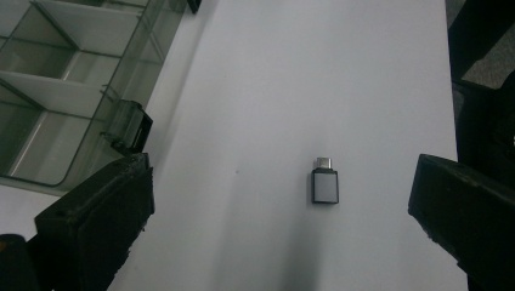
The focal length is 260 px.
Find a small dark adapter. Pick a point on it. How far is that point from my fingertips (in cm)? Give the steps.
Where the fingertips would meet: at (280, 163), depth ~ 11.4 cm
Small dark adapter: at (324, 195), depth ~ 14.6 cm
Ahead = object depth - fingertip depth = 14.6 - 11.4 = 3.2 cm
Right of the fingertips ~ 2.8 cm
Down from the fingertips ~ 2.0 cm
Straight-line distance = sqrt(ahead**2 + right**2 + down**2) = sqrt(3.2**2 + 2.8**2 + 2.0**2) = 4.7 cm
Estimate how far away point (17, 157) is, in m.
0.154
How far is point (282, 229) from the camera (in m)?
0.147
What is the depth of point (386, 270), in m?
0.141
